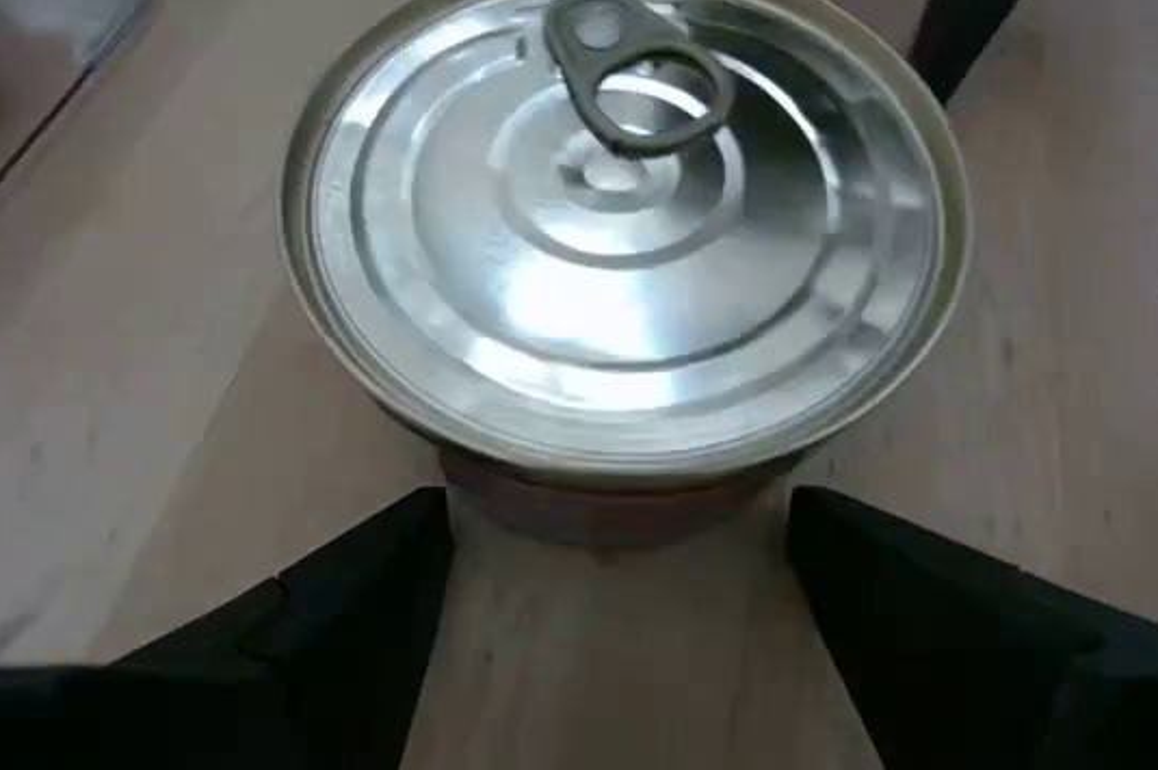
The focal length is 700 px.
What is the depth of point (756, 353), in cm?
7.0
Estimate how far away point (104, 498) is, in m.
0.11
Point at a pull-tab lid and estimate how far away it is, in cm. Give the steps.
Position in the image: (639, 314)
Opposite edges: (286, 237), (966, 232)
Span in pixels = sqrt((966 - 286)**2 + (237 - 232)**2) = 680 px
True span ~ 7.3 cm
Distance from the camera = focal length * true span / span in pixels = 700 * 7.3 / 680 = 7.5 cm
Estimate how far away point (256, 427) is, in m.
0.11
